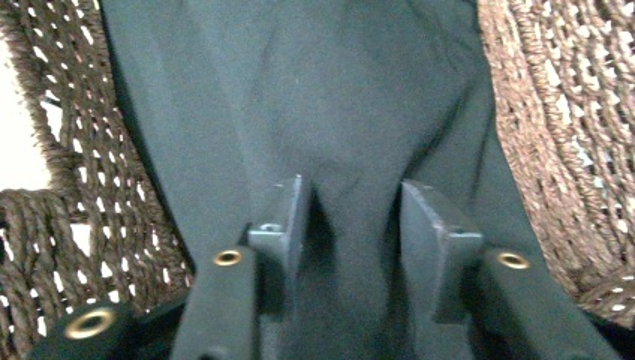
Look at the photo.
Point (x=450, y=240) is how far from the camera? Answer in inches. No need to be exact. around 3 in
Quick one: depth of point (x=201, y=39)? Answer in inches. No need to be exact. around 5 in
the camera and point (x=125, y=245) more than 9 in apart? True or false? false
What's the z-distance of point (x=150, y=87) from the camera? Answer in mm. around 155 mm
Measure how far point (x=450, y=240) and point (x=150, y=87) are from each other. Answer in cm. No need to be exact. around 15 cm
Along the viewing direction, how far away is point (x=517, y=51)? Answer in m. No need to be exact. around 0.20 m
